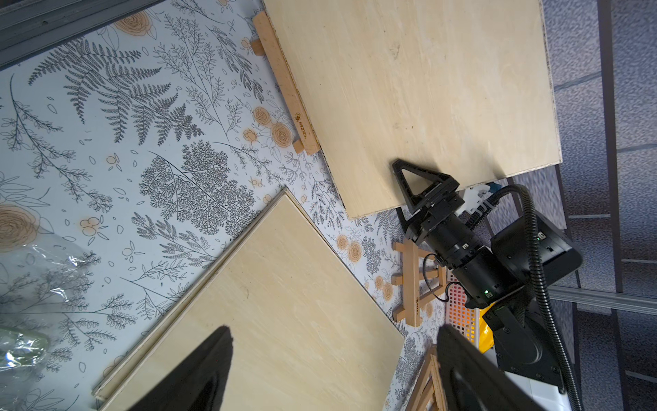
Shift needed to aim at the board at <423, 80>, excluding any forward motion? Round it.

Right: 12 cm, up: 9 cm

Determine if the end effector, advanced 18 cm along its pointing direction, would still be short of the board at <423, 80>.

Yes

